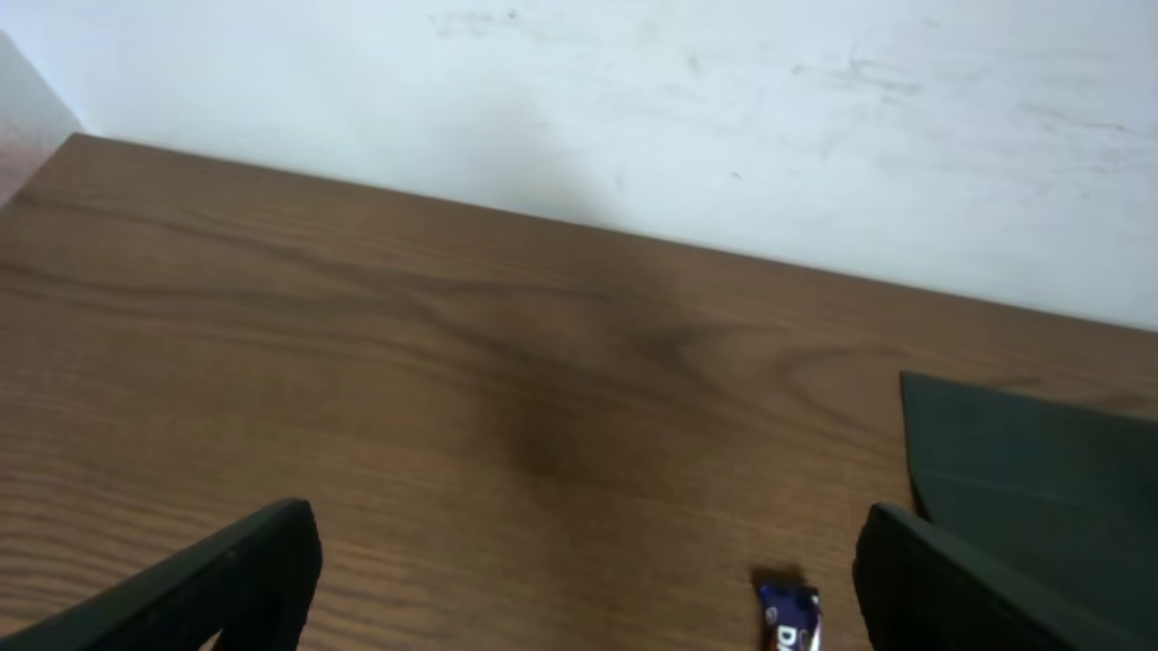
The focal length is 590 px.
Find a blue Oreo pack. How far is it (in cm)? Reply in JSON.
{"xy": [789, 603], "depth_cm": 33.1}
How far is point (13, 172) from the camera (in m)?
0.48
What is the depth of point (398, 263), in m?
0.46
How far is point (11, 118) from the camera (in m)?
0.47
